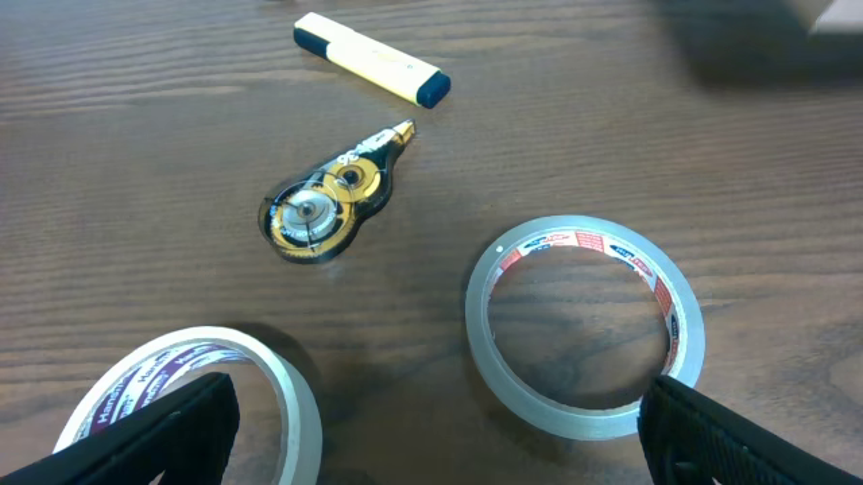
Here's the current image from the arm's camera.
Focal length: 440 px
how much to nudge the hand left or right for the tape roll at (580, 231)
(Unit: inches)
2.7 inches right.
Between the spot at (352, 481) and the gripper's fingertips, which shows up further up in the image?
In the image, the gripper's fingertips appear further up.
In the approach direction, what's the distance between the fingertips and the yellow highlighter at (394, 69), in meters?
Looks like 0.207 meters.
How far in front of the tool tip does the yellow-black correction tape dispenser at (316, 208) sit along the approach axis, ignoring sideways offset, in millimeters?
Looks like 130 millimeters.
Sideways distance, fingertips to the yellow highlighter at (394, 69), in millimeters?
23 millimeters left, more or less.
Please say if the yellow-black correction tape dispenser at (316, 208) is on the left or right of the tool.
Left!
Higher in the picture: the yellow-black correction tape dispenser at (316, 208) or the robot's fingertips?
The yellow-black correction tape dispenser at (316, 208) is higher in the picture.
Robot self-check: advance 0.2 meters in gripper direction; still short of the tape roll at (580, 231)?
no
